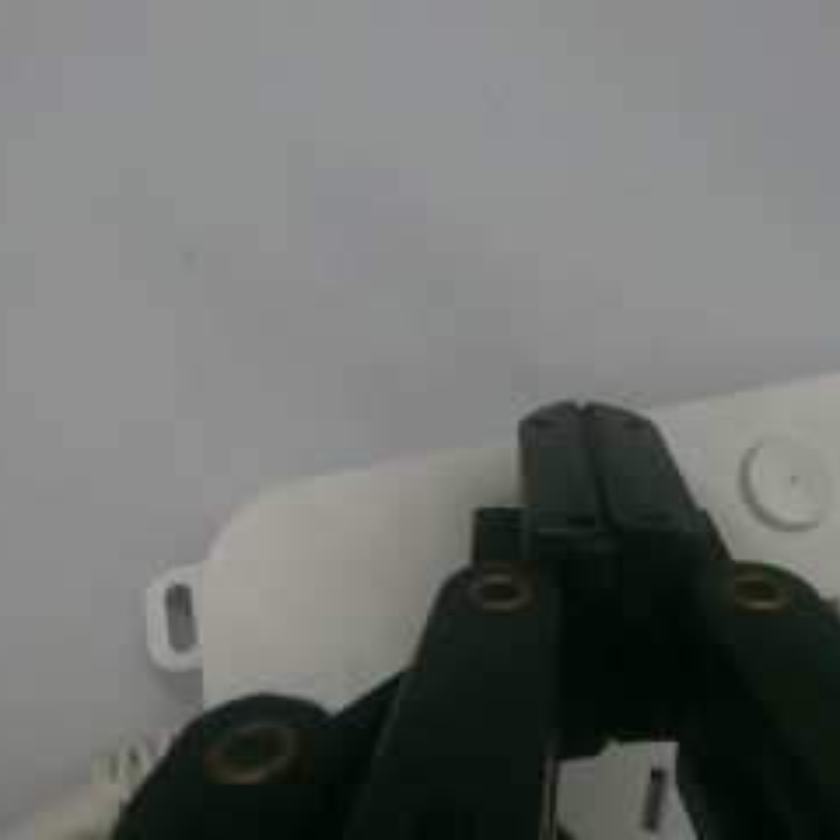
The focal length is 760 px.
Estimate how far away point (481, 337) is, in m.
0.159
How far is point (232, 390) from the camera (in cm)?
14.6
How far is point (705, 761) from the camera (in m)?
0.069
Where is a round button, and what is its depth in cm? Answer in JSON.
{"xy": [782, 470], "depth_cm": 12.1}
